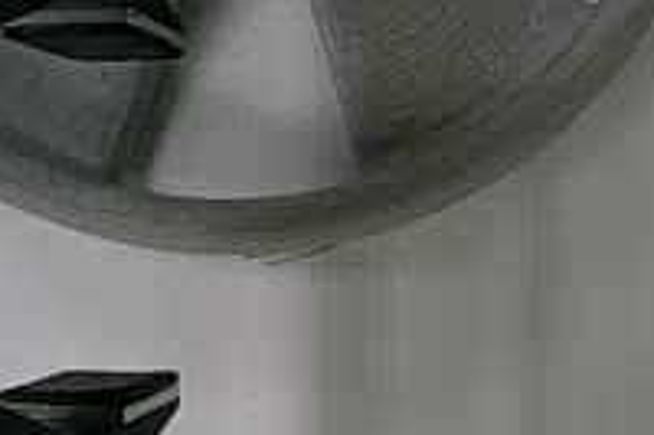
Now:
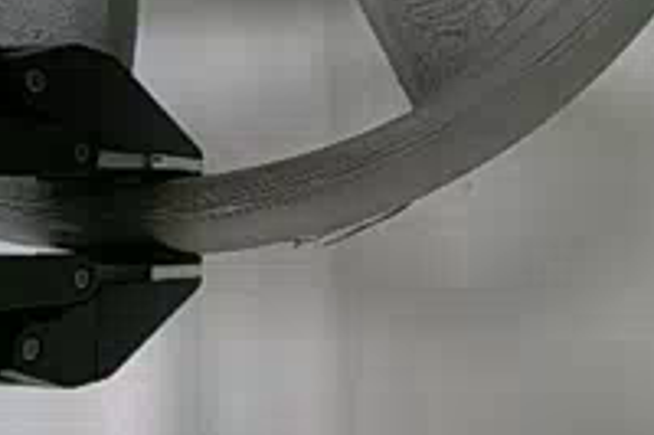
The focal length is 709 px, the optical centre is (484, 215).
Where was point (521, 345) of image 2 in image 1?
out of view
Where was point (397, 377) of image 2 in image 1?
out of view
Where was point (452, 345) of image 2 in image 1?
out of view
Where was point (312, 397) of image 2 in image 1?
out of view
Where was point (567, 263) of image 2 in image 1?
out of view
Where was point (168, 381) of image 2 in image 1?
out of view
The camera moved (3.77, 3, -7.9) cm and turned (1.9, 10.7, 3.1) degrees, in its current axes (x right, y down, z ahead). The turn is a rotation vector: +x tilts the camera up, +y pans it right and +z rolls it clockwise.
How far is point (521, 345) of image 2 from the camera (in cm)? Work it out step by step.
Same point in image 1: out of view, so can't triangulate
Depth by eye ≈ 32.9 cm
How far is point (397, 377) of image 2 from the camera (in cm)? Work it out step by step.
Same point in image 1: out of view, so can't triangulate
Depth by eye ≈ 31.5 cm
